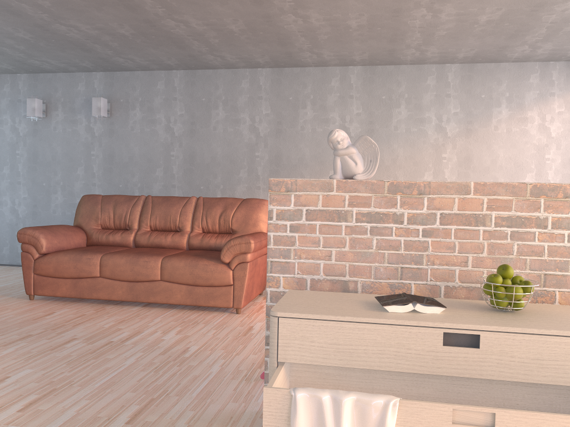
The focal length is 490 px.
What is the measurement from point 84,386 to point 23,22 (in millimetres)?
3437

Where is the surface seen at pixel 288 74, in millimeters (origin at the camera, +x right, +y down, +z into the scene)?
(42, -1605, 5683)

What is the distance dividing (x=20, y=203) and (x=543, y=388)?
6.41 metres

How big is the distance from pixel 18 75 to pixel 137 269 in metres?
3.76

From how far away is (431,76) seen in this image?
541 centimetres

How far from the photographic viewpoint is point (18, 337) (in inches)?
130

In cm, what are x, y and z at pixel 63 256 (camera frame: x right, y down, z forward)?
(-194, 38, 433)

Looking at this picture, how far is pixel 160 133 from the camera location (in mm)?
5982

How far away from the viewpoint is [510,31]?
14.2 ft

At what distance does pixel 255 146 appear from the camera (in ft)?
19.0

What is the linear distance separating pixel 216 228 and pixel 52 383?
8.08 ft

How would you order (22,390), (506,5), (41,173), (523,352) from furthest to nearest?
(41,173) > (506,5) > (22,390) > (523,352)

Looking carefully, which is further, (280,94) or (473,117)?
(280,94)

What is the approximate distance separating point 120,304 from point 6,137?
11.3 ft

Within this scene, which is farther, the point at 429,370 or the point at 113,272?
the point at 113,272

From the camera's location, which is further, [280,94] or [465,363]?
[280,94]

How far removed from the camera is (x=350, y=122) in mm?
5576

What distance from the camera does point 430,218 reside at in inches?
75.8

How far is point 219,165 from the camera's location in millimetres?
5863

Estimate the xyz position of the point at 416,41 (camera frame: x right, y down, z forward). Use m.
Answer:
(1.24, -1.62, 4.63)

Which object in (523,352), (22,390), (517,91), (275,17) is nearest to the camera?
(523,352)

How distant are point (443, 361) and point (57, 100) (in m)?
6.09

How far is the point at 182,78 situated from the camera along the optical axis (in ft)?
19.4
